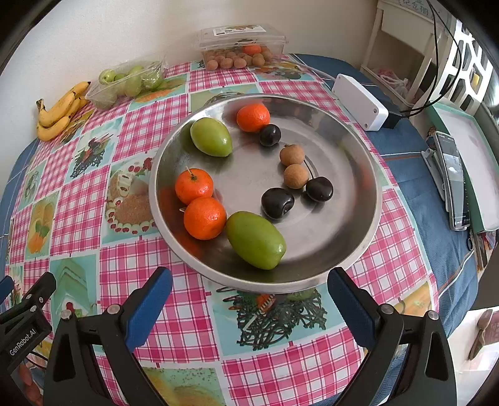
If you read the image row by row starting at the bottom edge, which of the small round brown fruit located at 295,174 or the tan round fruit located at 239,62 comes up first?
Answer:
the small round brown fruit
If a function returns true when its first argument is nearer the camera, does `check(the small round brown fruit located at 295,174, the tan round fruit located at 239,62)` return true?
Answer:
yes
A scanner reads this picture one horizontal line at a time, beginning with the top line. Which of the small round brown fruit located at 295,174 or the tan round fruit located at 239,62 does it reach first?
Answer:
the tan round fruit
